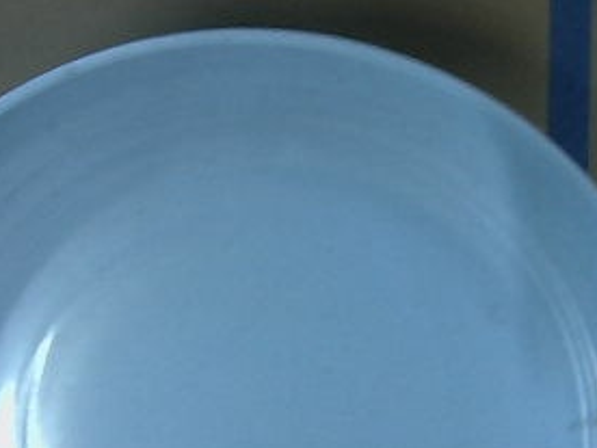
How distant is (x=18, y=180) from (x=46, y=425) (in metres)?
0.060

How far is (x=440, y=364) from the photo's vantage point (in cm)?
23.7

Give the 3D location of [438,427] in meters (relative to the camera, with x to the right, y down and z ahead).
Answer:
(0.034, 0.049, 0.240)

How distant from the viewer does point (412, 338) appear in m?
0.237

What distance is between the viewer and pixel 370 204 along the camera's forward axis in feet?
0.759

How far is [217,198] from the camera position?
0.236m

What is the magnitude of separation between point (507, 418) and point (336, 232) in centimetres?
6.1

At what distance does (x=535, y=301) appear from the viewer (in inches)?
8.96

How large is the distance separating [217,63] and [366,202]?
46 millimetres

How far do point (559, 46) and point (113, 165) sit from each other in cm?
10.6

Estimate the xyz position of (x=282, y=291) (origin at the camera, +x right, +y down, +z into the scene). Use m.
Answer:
(-0.004, 0.016, 0.238)

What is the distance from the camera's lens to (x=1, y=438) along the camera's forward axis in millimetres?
248

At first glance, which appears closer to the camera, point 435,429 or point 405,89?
point 405,89

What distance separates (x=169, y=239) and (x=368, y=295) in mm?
48

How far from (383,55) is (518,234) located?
0.051m

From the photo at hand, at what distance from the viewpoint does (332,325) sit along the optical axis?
238 mm

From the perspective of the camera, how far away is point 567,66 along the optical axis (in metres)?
0.228

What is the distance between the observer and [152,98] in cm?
22.3

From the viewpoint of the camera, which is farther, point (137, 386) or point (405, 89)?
point (137, 386)

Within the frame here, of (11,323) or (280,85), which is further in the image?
(11,323)

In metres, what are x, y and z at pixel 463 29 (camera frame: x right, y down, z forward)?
(0.038, -0.045, 0.230)
